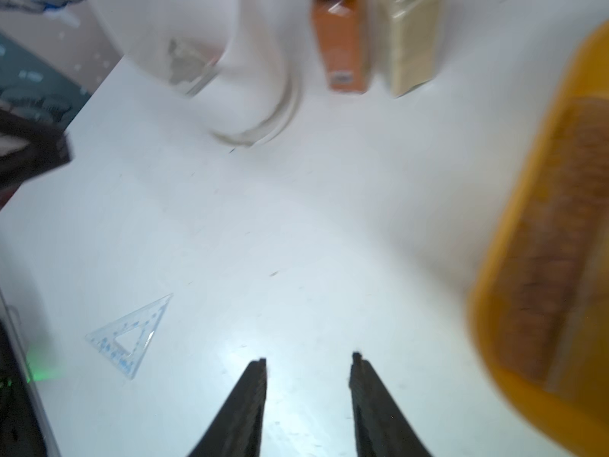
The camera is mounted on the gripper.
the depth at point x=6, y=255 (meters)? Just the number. 0.373
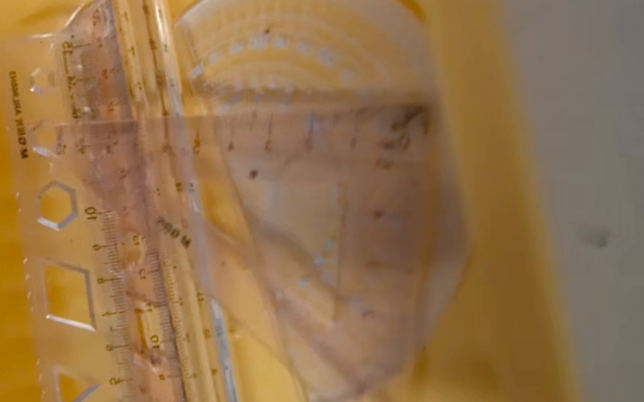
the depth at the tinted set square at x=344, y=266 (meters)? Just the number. 0.133
